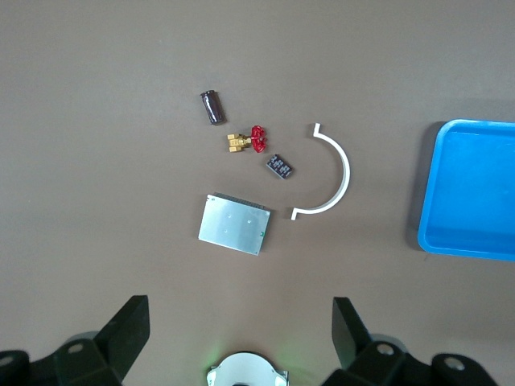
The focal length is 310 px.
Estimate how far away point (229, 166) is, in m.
0.648
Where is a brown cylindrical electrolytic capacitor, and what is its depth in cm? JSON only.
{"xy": [210, 96], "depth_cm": 59.9}
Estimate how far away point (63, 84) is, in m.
0.639
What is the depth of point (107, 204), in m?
0.686
